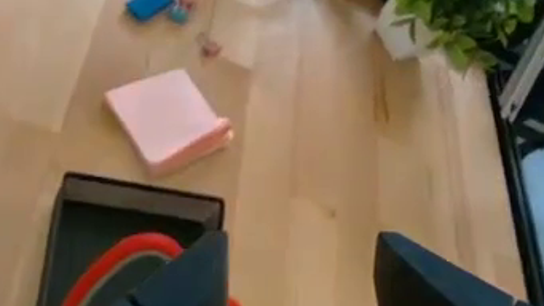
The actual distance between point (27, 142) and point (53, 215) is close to 2.5 inches.
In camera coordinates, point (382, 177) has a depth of 19.9 inches.
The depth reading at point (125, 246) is 8.0 inches.
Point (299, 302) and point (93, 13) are 11.3 inches apart.
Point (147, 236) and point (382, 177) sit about 13.3 inches from each other.
